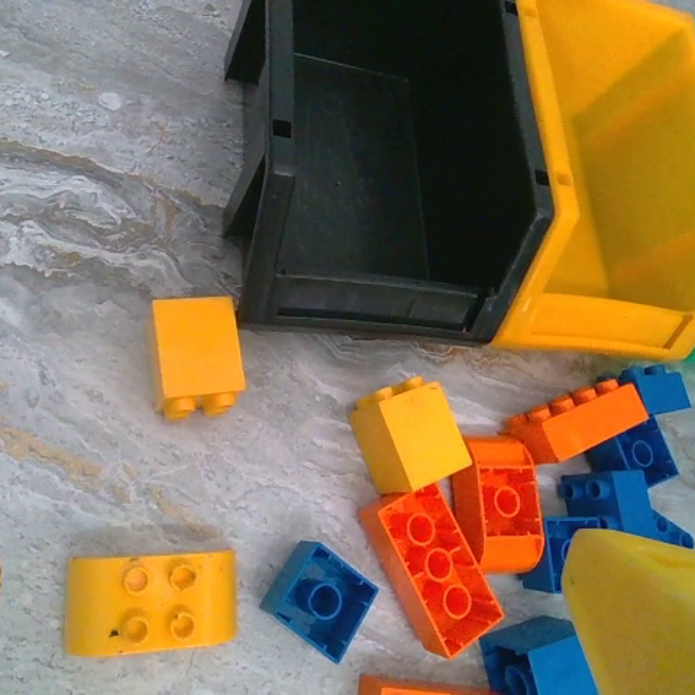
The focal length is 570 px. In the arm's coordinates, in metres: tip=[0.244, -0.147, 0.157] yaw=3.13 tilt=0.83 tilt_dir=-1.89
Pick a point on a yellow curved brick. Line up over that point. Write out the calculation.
Yellow curved brick: at (149, 601)
Going straight down, the gripper lands at: (169, 552)
Gap right in the image: about -0.006 m
Gap up in the image: about -0.016 m
Image right, in the arm's axes = (cos(yaw), sin(yaw)) = (cos(3.13), sin(3.13)) = (-1.000, 0.012)
Image up, in the arm's axes = (-sin(yaw), cos(yaw)) = (-0.012, -1.000)
Move = gap right * image right + gap up * image up = -0.006 * (-1.000, 0.012) + (-0.016) * (-0.012, -1.000) = (0.006, 0.016) m
New position = tip + move = (0.244, -0.147) + (0.006, 0.016) = (0.250, -0.131) m
Distance to move = sqrt(0.006^2 + 0.016^2) = 0.017 m
Lined up already (within 0.02 m)? 0.017 < 0.02, so yes
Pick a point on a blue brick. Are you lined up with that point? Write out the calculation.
Blue brick: at (319, 598)
Going straight down, the gripper lands at: (169, 552)
Gap right in the image: about 0.060 m
Gap up in the image: about -0.017 m
Image right, in the arm's axes = (cos(yaw), sin(yaw)) = (cos(3.13), sin(3.13)) = (-1.000, 0.012)
Image up, in the arm's axes = (-sin(yaw), cos(yaw)) = (-0.012, -1.000)
Move = gap right * image right + gap up * image up = 0.060 * (-1.000, 0.012) + (-0.017) * (-0.012, -1.000) = (-0.060, 0.018) m
New position = tip + move = (0.244, -0.147) + (-0.060, 0.018) = (0.184, -0.129) m
Distance to move = sqrt((-0.060)^2 + 0.018^2) = 0.063 m
Lined up (within 0.02 m)? 0.063 >= 0.02, so no
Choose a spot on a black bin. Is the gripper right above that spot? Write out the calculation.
Black bin: at (381, 304)
Going straight down, the gripper lands at: (169, 552)
Gap right in the image: about 0.079 m
Gap up in the image: about 0.099 m
Image right, in the arm's axes = (cos(yaw), sin(yaw)) = (cos(3.13), sin(3.13)) = (-1.000, 0.012)
Image up, in the arm's axes = (-sin(yaw), cos(yaw)) = (-0.012, -1.000)
Move = gap right * image right + gap up * image up = 0.079 * (-1.000, 0.012) + 0.099 * (-0.012, -1.000) = (-0.080, -0.098) m
New position = tip + move = (0.244, -0.147) + (-0.080, -0.098) = (0.164, -0.245) m
Distance to move = sqrt((-0.080)^2 + (-0.098)^2) = 0.127 m
Lined up (within 0.02 m)? 0.127 >= 0.02, so no
